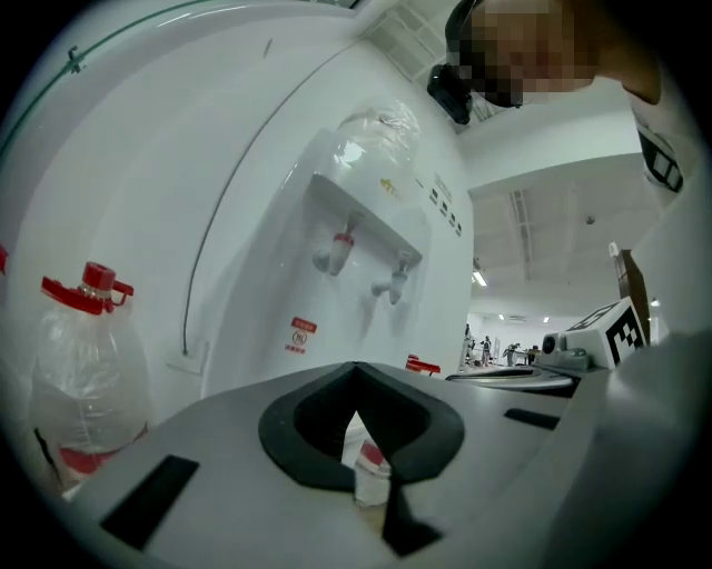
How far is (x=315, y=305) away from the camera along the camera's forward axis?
219 mm

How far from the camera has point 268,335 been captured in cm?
18.1

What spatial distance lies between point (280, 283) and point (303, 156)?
163mm

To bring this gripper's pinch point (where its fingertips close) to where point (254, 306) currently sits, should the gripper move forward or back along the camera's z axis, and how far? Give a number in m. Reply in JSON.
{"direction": "forward", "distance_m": 0.048}

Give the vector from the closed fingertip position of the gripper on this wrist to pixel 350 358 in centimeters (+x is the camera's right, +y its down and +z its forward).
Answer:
(-1.3, 6.7, 13.9)

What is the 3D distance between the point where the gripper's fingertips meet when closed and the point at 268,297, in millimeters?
129

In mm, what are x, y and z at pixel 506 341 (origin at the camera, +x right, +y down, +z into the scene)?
(5106, 2004, 4292)

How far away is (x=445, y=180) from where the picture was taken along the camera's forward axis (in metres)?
1.067

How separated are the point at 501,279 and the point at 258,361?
6502 millimetres

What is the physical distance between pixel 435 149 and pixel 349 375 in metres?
1.595

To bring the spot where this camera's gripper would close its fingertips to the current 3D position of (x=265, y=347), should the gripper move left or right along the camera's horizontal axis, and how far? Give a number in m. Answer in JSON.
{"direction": "left", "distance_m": 0.113}

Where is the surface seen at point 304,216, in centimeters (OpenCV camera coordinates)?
(-6.1, -8.2, 19.4)

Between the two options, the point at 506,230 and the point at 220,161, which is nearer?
the point at 220,161

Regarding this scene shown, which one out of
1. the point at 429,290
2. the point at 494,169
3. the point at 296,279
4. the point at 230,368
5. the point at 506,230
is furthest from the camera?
the point at 506,230

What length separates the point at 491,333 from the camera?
478.5 cm

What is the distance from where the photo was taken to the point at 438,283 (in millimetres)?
891

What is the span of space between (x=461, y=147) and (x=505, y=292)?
560.9 cm

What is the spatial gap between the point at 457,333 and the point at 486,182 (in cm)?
149.4

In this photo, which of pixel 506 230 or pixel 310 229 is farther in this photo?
pixel 506 230

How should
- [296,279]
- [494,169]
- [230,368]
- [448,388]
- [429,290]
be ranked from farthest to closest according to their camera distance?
1. [494,169]
2. [429,290]
3. [296,279]
4. [230,368]
5. [448,388]

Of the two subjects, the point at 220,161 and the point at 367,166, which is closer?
the point at 367,166

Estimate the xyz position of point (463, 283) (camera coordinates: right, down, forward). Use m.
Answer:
(0.818, 0.014, 1.127)

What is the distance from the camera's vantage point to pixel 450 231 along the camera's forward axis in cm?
102.4

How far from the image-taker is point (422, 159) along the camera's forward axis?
0.890 m

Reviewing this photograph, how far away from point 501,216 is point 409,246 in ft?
12.500

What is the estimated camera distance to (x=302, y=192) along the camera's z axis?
7.13 inches

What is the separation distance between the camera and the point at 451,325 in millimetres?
987
